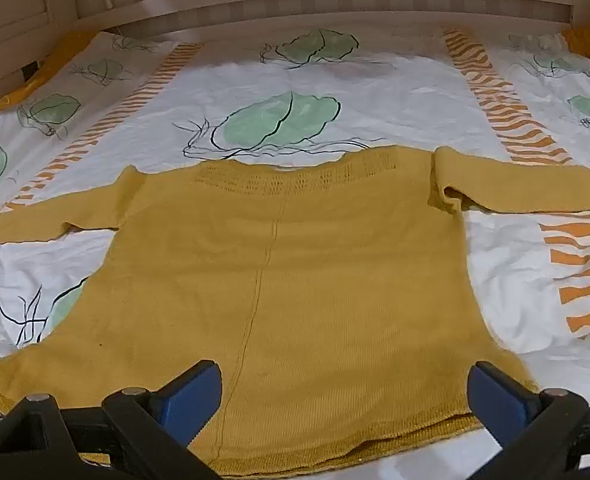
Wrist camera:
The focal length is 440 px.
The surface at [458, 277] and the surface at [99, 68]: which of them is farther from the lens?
Farther: the surface at [99, 68]
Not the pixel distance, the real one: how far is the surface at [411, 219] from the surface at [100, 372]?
Roughly 33.1 cm in a straight line.
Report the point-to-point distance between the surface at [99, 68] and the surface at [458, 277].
It comes to 119.2 cm.
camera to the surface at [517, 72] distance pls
Roughly 87.8 cm from the viewpoint.
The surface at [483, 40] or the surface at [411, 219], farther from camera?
The farther one is the surface at [483, 40].
